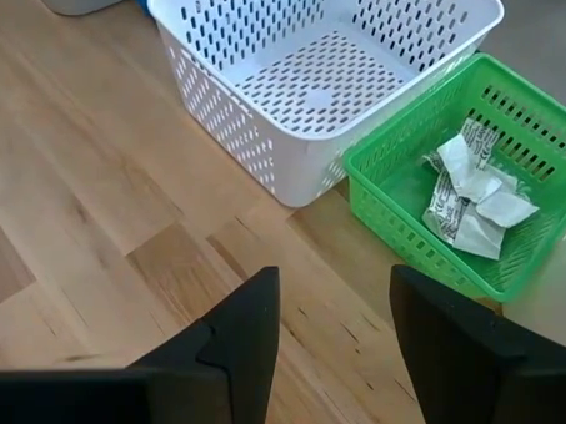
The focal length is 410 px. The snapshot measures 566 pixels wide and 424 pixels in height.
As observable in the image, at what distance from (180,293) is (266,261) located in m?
0.054

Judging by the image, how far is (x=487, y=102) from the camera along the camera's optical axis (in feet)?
0.950

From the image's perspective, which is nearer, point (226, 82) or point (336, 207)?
point (226, 82)

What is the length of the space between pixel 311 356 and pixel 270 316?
0.155 metres

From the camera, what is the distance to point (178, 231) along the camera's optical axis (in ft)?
0.848

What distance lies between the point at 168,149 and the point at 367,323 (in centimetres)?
17.9

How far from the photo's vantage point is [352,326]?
0.776 ft

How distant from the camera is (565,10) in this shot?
196.4cm

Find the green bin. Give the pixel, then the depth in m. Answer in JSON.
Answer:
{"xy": [482, 173], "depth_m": 0.278}

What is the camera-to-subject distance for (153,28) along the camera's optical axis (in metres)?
0.348

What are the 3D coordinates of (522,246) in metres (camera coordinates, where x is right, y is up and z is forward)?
(0.143, -0.020, 0.233)

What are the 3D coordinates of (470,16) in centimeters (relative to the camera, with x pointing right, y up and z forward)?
(13.4, 13.9, 27.9)

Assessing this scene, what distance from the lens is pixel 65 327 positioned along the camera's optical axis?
0.225m

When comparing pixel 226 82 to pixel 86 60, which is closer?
pixel 226 82

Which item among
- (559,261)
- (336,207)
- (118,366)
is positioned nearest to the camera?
(559,261)

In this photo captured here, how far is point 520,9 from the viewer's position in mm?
1938

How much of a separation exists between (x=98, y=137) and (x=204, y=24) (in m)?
0.108

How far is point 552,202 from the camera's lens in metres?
0.266
